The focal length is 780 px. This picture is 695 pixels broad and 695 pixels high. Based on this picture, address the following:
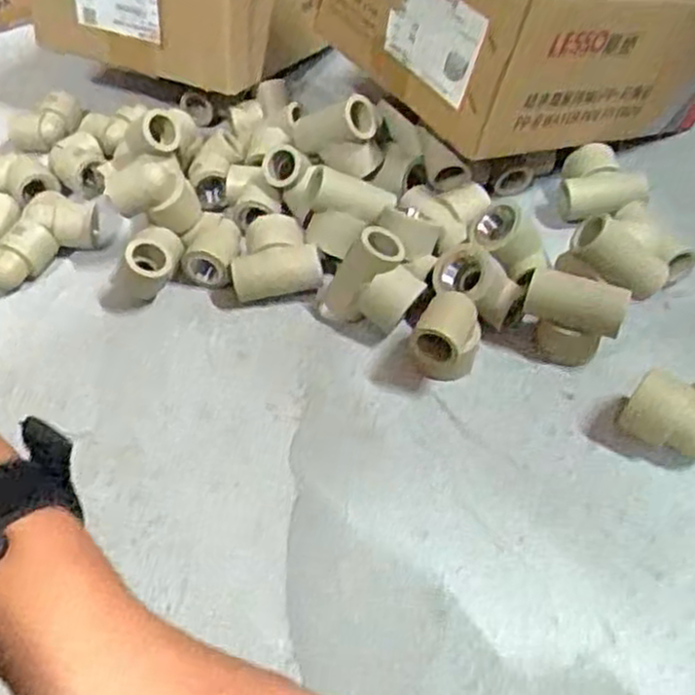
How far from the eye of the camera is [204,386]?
0.535m

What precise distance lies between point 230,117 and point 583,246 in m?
0.354

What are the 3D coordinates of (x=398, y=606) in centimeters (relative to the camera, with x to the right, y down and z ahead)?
(2.8, 14.3, 43.0)

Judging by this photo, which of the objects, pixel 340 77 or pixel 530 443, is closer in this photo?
pixel 530 443

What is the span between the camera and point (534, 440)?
500mm

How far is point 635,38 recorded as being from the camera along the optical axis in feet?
1.886

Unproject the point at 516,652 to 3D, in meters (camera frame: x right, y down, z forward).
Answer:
(0.089, 0.161, 0.412)

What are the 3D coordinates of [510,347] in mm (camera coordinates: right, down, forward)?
(116, 0, 555)

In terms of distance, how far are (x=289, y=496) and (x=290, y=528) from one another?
0.069 feet

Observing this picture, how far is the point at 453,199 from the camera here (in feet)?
1.972

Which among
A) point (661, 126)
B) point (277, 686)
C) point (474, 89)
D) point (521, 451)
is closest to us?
point (277, 686)

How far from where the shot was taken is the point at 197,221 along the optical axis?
23.53 inches

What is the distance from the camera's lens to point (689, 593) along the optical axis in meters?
0.428

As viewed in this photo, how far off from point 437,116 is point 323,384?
22.0 cm

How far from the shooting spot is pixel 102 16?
67.9 cm

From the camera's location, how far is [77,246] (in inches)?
24.82

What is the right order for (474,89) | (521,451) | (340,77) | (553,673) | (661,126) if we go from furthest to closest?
(340,77)
(661,126)
(474,89)
(521,451)
(553,673)

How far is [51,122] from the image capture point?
2.358 feet

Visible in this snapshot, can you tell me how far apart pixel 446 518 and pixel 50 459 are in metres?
0.281

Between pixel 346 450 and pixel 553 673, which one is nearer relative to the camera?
pixel 553 673

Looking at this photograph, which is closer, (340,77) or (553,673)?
(553,673)

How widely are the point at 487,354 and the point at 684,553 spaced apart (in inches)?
7.08

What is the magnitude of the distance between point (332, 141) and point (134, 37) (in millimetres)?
203
